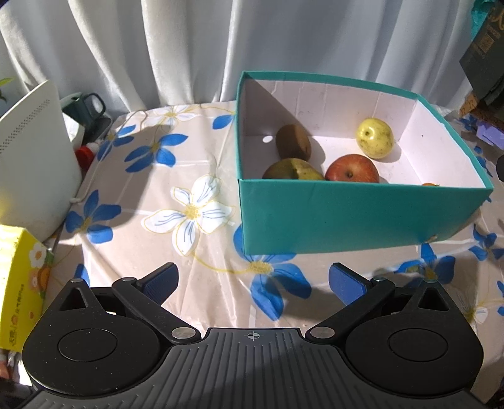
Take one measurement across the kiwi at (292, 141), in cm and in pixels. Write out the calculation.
True size: about 4.6 cm
Edge pixels: (275, 140), (310, 143)
Size in the image = sqrt((310 - 275)^2 + (143 - 140)^2) = 35 px
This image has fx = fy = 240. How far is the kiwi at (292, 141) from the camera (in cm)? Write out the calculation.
Distance from the camera = focal length * true size / size in the image = 240 * 4.6 / 35 = 31.5 cm
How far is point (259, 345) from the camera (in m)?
0.055
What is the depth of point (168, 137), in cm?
36.1
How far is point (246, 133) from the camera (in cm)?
35.5
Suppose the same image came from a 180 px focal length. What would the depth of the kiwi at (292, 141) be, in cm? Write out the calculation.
Distance from the camera = focal length * true size / size in the image = 180 * 4.6 / 35 = 23.7 cm
